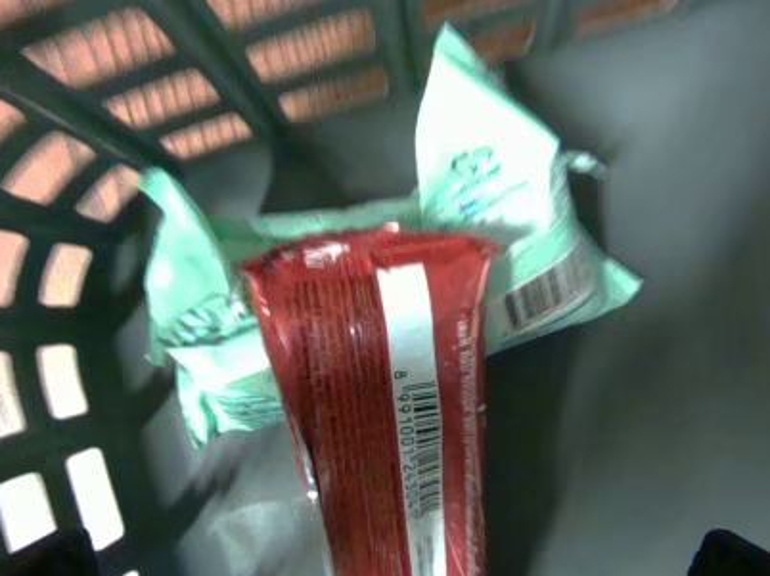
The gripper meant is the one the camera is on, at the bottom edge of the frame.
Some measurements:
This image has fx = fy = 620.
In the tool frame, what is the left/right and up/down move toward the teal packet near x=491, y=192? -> right by 0.9 in; up by 1.7 in
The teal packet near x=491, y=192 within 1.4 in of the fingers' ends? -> no
